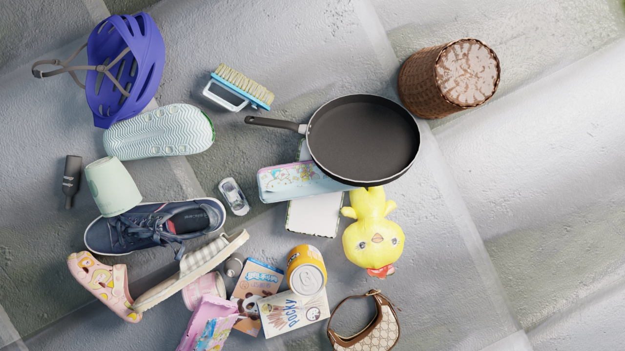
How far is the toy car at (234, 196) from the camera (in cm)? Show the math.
Edges: (223, 179), (245, 214)
Real size across the view ≈ 8.9 cm
Size in the image = √((245 - 223)² + (214 - 179)²) = 41 px
Focal length ≈ 450 px
Depth = focal length × real size / size in the image = 450 × 8.9 / 41 = 97.7 cm
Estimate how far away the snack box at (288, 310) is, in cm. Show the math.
Edges: (260, 320), (327, 298)
Real size across the view ≈ 15.0 cm
Size in the image = √((327 - 260)² + (320 - 298)²) = 71 px
Depth = focal length × real size / size in the image = 450 × 15.0 / 71 = 95.1 cm
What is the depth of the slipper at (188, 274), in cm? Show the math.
Edges: (131, 305), (247, 231)
Real size across the view ≈ 28.0 cm
Size in the image = √((247 - 131)² + (305 - 231)²) = 138 px
Depth = focal length × real size / size in the image = 450 × 28.0 / 138 = 91.3 cm
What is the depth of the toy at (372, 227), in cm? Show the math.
Edges: (381, 185), (381, 279)
Real size across the view ≈ 19.8 cm
Size in the image = 279 - 185 = 94 px
Depth = focal length × real size / size in the image = 450 × 19.8 / 94 = 94.8 cm
